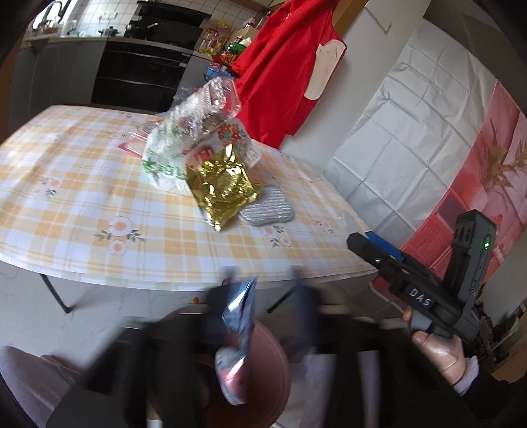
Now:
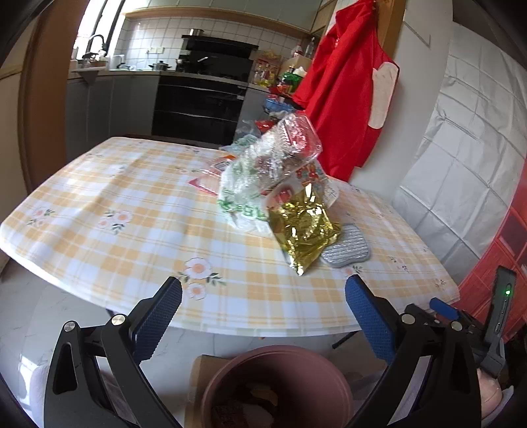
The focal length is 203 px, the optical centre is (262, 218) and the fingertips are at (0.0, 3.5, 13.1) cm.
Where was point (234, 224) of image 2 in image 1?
[156, 183]
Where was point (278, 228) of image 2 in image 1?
[195, 185]
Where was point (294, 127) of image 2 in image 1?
[218, 89]
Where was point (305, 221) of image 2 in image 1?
[223, 180]
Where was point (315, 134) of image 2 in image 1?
[237, 96]
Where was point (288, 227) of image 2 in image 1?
[206, 185]
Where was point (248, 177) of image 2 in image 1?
[170, 137]
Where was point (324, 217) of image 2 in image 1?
[243, 176]
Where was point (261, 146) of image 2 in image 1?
[185, 107]
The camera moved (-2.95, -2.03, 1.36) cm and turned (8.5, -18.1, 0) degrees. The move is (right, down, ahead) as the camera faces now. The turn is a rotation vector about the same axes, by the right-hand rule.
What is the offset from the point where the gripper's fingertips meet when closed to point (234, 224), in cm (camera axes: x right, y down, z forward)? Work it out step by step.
Same point in image 1: (156, 183)
Lens distortion: too large to triangulate
Depth: about 36.5 cm
Right of the camera: about -5.0 cm
Down from the camera: about 0.9 cm
Offset = (right, down, depth) - fingertips = (-5.0, 0.9, 36.5) - (0.0, 3.5, 13.1) = (-5.0, -2.6, 23.4) cm
Is that point where the fingertips would close? no
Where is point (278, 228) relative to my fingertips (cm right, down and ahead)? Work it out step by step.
Same point in image 1: (195, 185)
Lens distortion: too large to triangulate
Depth: about 32.0 cm
Right of the camera = (x - centre x) * depth / focal length = (278 - 262) * 32.0 / 203 = 2.5 cm
Down from the camera = (y - centre y) * depth / focal length = (228 - 218) * 32.0 / 203 = 1.6 cm
Offset = (right, down, depth) - fingertips = (2.5, 1.6, 32.0) - (0.0, 3.5, 13.1) = (2.5, -1.9, 18.9) cm
Is that point where the fingertips would close? no
